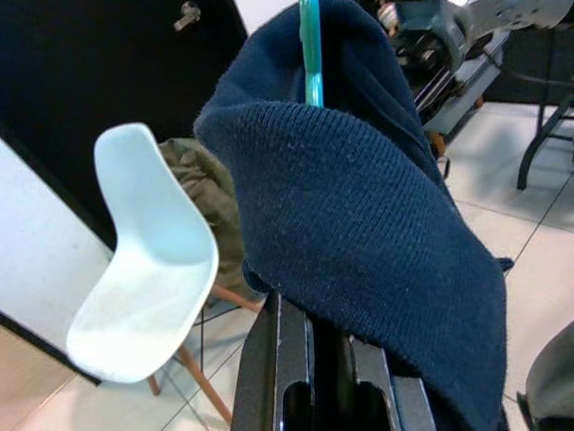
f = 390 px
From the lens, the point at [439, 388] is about 0.07 metres away.
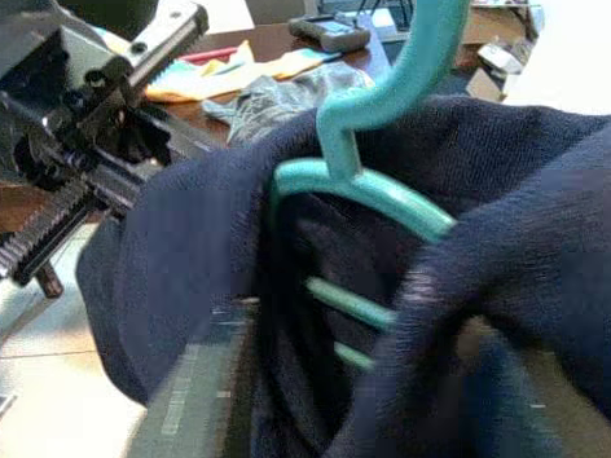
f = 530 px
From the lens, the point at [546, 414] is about 0.07 metres away.
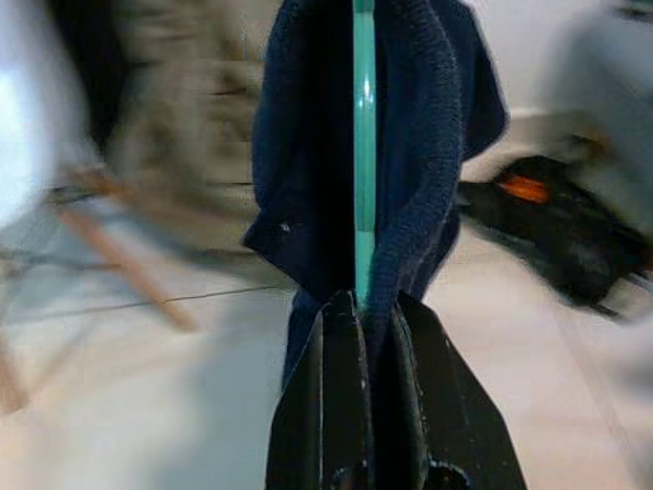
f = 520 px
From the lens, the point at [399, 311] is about 0.09 metres away.
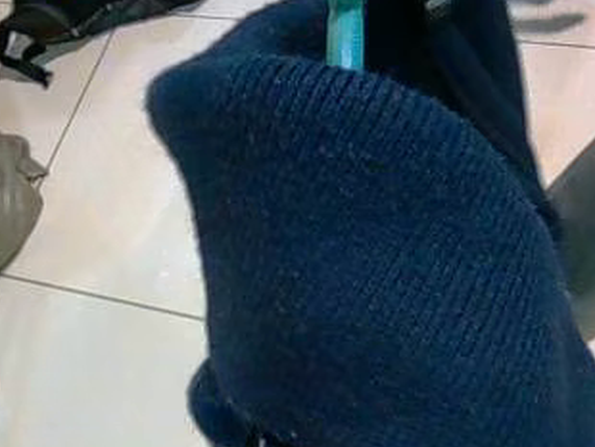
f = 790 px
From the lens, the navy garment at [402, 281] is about 0.08 metres away.
